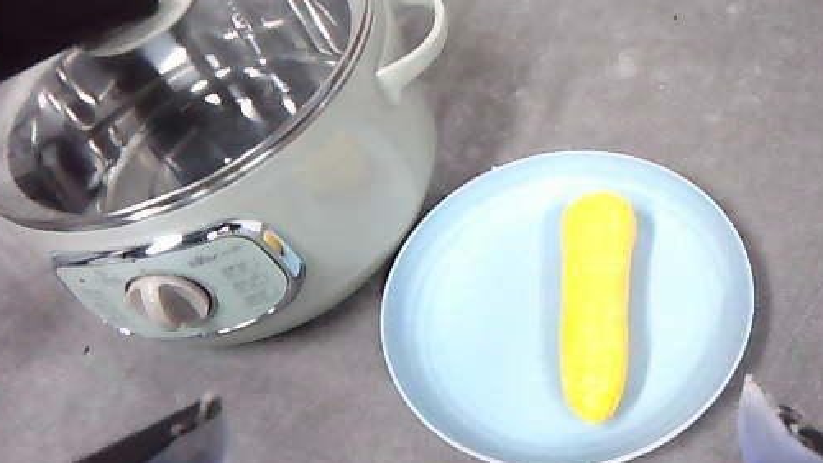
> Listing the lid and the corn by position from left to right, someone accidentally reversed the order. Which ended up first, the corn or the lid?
the corn
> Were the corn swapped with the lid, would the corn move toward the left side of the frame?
yes
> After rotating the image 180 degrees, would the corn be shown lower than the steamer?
no
